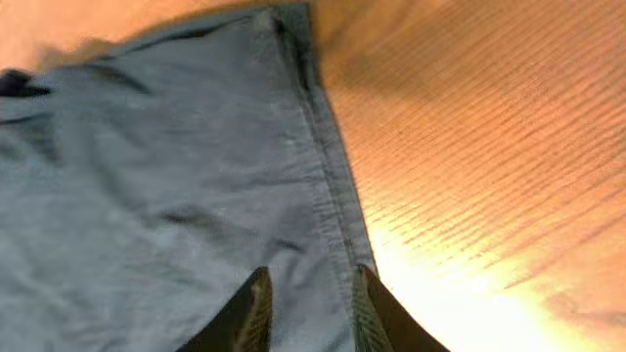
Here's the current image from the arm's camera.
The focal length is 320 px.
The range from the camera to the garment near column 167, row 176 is 22.7 cm.
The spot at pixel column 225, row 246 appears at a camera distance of 22.6 cm.
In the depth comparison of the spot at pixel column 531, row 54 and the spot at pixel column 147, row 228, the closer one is the spot at pixel column 531, row 54.
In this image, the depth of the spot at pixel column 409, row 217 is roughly 19.7 cm.
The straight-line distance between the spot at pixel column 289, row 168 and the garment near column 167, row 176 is 9.1 cm.
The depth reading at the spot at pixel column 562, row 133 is 17.2 cm.
